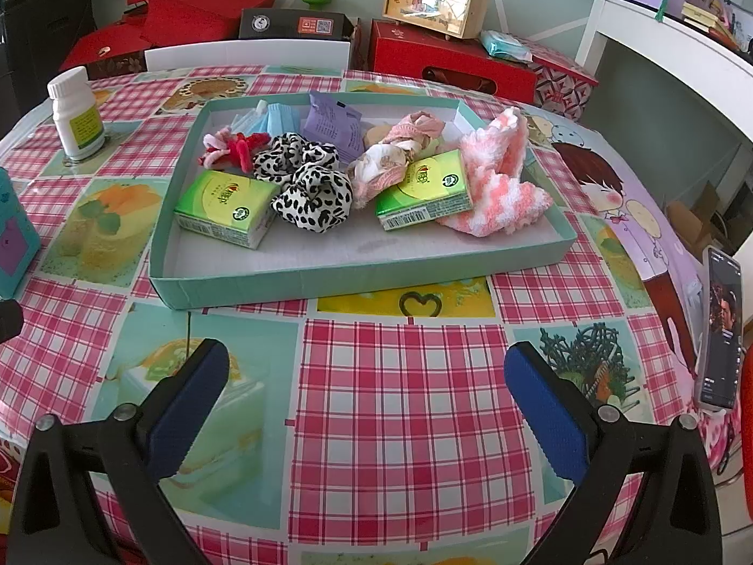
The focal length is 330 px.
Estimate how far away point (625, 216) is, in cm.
29.1
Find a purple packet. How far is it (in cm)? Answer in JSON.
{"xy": [332, 121], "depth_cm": 28.5}
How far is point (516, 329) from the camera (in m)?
0.19
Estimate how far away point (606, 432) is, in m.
0.05
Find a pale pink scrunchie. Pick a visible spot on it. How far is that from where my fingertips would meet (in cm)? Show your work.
Where the fingertips would meet: at (366, 336), depth: about 12.9 cm
Pale pink scrunchie: at (383, 165), depth: about 21.8 cm
Forward = object depth - fingertip depth = 21.8 - 12.9 = 8.9 cm
Right of the fingertips: about 1.2 cm
Down from the fingertips: about -9.0 cm
Straight-line distance = sqrt(forward^2 + right^2 + down^2) = sqrt(8.9^2 + 1.2^2 + (-9.0)^2) = 12.7 cm
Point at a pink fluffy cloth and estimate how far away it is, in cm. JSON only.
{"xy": [508, 204], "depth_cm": 19.4}
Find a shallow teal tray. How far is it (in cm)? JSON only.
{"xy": [194, 279], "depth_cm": 15.8}
